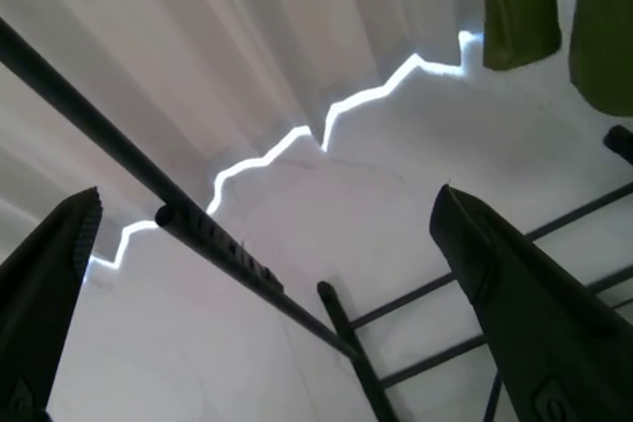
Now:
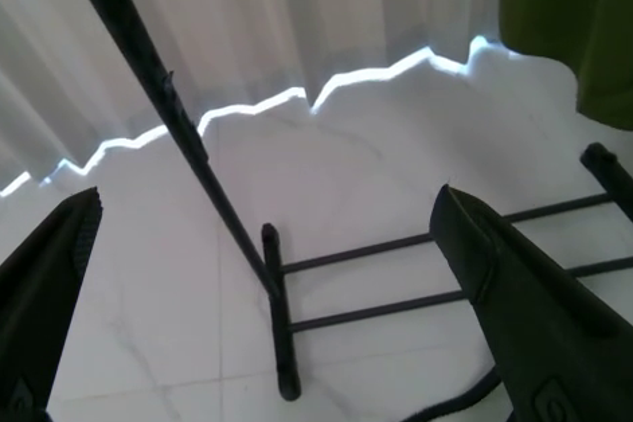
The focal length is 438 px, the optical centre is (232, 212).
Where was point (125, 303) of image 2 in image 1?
[207, 393]
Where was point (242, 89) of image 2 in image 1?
[247, 145]
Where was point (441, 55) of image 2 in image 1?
[432, 61]
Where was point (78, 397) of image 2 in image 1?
out of view
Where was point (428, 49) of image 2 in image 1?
[416, 55]
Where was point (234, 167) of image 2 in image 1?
[264, 225]
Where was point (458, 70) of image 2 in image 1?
[453, 72]
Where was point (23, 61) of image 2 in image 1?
[31, 186]
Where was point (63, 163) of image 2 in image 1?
[92, 259]
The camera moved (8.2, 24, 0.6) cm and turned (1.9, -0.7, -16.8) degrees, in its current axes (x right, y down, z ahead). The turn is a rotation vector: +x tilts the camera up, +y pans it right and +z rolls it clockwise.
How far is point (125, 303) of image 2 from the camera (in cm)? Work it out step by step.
Match in image 1: (207, 393)
Lens distortion: small
Without the rotation = (207, 393) rotated by (-1.9, 0.7, 16.8) degrees = (158, 395)
Disparity in y = 395 - 303 = 92 px
Pixels from centre = 395 - 212 = 183 px
Depth = (focal length × move down - pixels from centre × move ahead) / disparity = (438 × 24 - 183 × 0.6) / 92 = (10512 - 109.8) / 92 = 10402.2 / 92 = 113.1 cm
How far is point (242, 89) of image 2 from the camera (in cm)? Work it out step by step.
Match in image 1: (247, 145)
Lens distortion: small
Without the rotation = (247, 145) rotated by (-1.9, 0.7, 16.8) degrees = (269, 167)
Disparity in y = 167 - 89 = 78 px
Pixels from centre = 167 - 212 = -45 px
Depth = (focal length × move down - pixels from centre × move ahead) / disparity = (438 × 24 - (-45) × 0.6) / 78 = (10512 - (-27)) / 78 = 10539 / 78 = 135.1 cm
